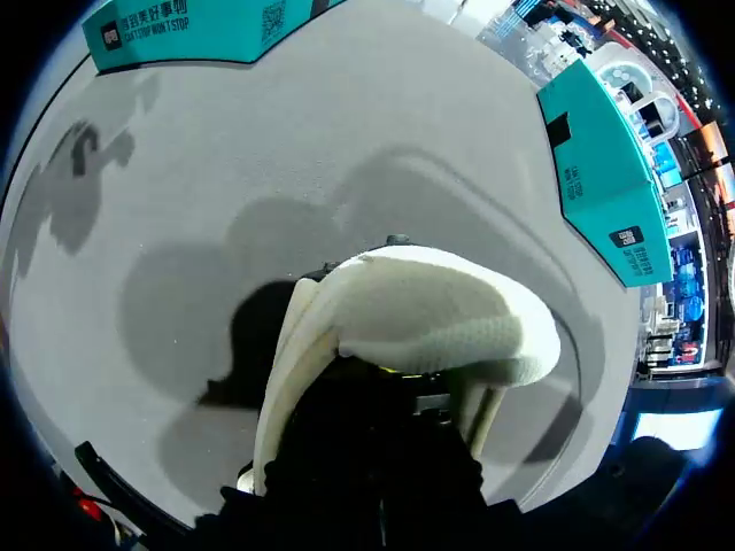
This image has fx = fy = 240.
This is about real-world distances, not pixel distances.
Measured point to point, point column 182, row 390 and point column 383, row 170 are 21.3 cm apart.
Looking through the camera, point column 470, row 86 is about 23.4 cm away.
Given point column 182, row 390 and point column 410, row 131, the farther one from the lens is point column 410, row 131.
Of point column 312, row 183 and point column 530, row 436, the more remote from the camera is point column 530, row 436.
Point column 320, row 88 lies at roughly 17.1 cm from the camera.
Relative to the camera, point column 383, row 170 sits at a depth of 17.3 cm.
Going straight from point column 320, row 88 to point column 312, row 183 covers 10.2 cm.
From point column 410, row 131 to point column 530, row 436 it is 34.5 cm.
